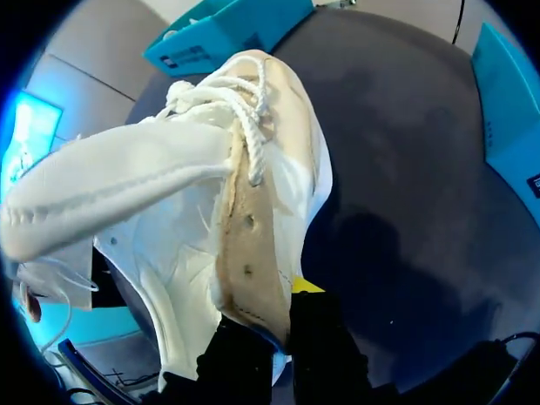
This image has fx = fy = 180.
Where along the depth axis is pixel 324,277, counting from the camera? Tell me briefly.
Roughly 18.3 centimeters.
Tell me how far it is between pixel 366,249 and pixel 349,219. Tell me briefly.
My estimate is 3.7 centimeters.
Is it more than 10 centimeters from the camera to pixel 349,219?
yes
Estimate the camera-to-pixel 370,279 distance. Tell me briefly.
Around 16.3 centimeters.
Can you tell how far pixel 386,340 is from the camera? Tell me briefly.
About 13.8 centimeters from the camera.
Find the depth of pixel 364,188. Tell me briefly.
18.1 centimeters.
